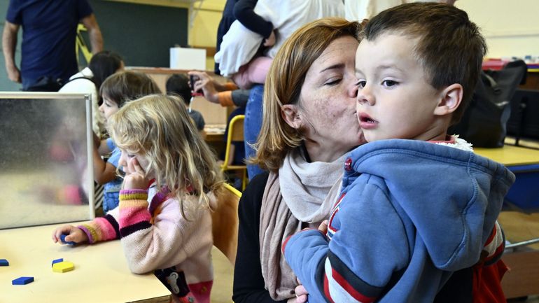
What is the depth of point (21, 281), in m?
1.173
